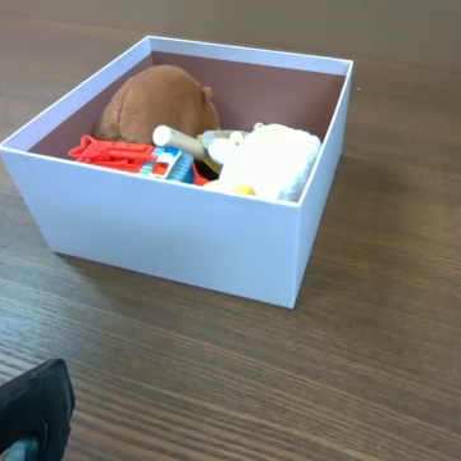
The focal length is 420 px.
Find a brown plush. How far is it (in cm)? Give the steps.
Location: (161, 97)
Opposite edges: (103, 111), (210, 96)
Size in the image = √((210 - 103)² + (111 - 96)²) = 108 px
Real size ≈ 9.0 cm
Depth = focal length · real size / size in the image = 420 · 9.0 / 108 = 35.0 cm
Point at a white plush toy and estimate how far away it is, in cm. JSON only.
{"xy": [269, 159], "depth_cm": 28.8}
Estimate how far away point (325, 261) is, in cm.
31.2
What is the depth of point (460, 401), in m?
0.24
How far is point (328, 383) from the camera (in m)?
0.24
